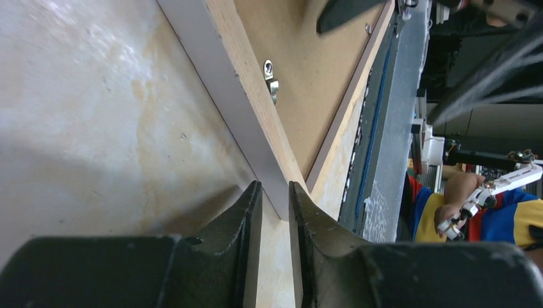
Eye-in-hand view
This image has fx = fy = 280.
> How far ahead, along the approach direction, is the metal clip at (270, 74) from the gripper fingers? [centimetres]
5.6 cm along the approach axis.
> Left/right offset of the metal clip at (270, 74) with respect to the end effector? [centimetres]
Looks like 0.3 cm left.
